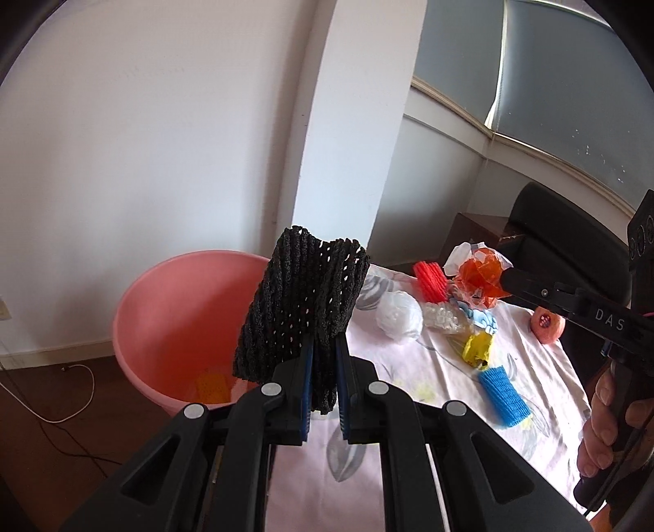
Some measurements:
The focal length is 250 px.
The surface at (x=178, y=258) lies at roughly 28.3 cm from the camera.
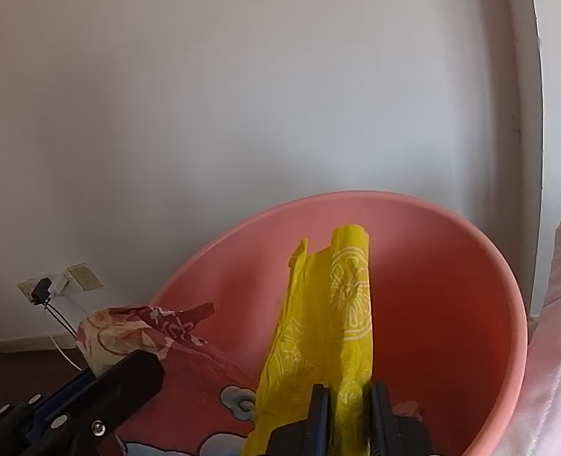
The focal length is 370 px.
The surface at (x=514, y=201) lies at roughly 55.1 cm from the camera.
